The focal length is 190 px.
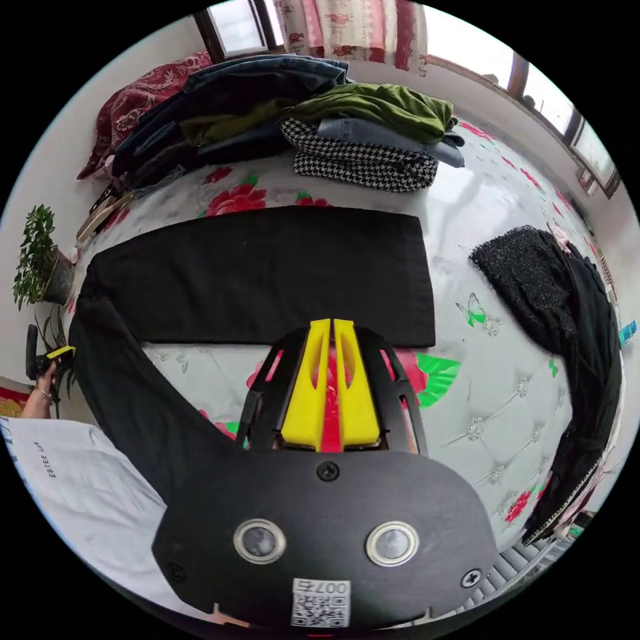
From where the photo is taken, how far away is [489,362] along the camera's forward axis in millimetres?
191

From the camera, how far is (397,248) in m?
0.237

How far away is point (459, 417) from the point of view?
0.179 m

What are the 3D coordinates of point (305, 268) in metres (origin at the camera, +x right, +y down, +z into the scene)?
(-0.022, -0.077, 0.237)

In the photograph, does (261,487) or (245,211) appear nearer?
(261,487)

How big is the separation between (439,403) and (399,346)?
0.281ft

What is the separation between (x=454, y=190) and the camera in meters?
0.271

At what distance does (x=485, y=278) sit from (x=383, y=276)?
0.175 meters

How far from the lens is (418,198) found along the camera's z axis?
0.865ft

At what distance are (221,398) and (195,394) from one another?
0.045 meters

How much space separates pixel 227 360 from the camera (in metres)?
0.218

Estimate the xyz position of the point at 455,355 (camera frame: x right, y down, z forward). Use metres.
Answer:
(0.166, 0.034, 0.198)

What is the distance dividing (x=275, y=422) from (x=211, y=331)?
0.210 metres

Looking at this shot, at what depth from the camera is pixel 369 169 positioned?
25.1 cm

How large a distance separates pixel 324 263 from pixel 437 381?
0.202 metres

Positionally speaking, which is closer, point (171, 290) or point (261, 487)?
point (261, 487)

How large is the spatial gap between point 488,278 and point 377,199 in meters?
0.222

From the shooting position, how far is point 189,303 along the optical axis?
237 mm

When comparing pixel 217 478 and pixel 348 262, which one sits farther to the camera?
pixel 348 262

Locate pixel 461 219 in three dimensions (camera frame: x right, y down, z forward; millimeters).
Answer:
(251, -194, 250)

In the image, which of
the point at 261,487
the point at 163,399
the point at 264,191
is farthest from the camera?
the point at 264,191

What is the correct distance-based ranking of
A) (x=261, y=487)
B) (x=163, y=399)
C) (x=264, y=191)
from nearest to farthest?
(x=261, y=487), (x=163, y=399), (x=264, y=191)

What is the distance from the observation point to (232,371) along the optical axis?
0.702 feet
